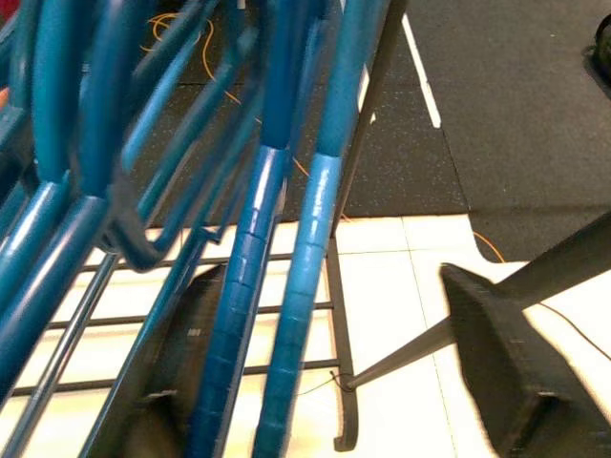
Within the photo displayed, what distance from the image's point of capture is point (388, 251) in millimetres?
912

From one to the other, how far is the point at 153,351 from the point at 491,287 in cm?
8.1

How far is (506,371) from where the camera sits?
0.075 m

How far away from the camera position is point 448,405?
0.787 metres

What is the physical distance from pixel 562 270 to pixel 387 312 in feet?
2.337

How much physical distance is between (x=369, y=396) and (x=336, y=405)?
0.071 meters

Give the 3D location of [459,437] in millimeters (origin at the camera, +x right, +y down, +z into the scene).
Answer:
(313, 436, 764)

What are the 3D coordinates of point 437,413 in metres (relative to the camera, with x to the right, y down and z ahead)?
(0.273, 0.394, 0.779)

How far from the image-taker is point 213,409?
7.5 cm

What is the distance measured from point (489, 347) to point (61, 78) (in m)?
0.107

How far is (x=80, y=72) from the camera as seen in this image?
0.081 meters

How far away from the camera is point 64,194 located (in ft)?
0.307

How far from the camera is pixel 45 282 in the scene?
85 mm

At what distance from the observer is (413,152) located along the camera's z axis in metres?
1.017

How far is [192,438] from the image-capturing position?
7.3cm

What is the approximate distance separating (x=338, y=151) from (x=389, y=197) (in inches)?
34.25

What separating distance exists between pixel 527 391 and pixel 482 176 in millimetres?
1053

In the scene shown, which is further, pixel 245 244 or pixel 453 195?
pixel 453 195

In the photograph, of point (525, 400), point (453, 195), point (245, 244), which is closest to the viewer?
point (525, 400)

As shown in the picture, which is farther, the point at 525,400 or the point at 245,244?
the point at 245,244

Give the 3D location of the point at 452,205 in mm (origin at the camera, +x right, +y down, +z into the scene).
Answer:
(374, -44, 971)

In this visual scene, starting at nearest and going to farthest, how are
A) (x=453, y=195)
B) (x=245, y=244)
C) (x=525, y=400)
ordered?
(x=525, y=400), (x=245, y=244), (x=453, y=195)
